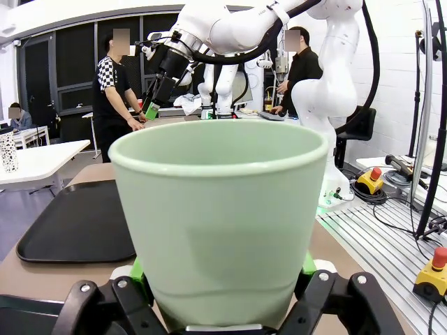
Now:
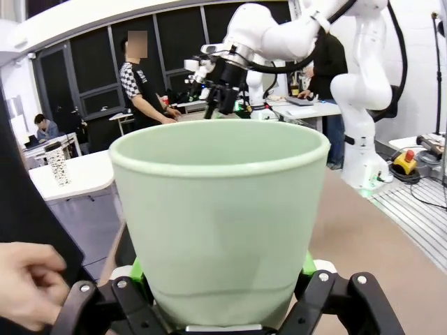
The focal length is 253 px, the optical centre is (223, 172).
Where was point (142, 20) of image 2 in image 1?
[130, 20]
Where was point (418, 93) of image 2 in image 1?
[395, 118]
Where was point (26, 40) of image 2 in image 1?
[14, 26]
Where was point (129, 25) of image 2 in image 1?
[116, 24]
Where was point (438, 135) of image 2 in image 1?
[412, 157]
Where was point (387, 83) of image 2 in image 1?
[353, 89]
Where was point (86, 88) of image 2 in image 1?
[65, 83]
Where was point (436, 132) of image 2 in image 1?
[410, 155]
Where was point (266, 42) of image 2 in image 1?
[214, 31]
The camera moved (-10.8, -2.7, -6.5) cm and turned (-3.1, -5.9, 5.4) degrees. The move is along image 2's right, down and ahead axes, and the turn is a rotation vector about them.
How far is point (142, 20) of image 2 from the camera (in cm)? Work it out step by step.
Same point in image 1: (130, 20)
Lens distortion: too large to triangulate
Depth ≈ 387.8 cm
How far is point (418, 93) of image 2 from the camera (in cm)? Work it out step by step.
Same point in image 1: (395, 118)
Lens distortion: too large to triangulate
Depth ≈ 220.1 cm
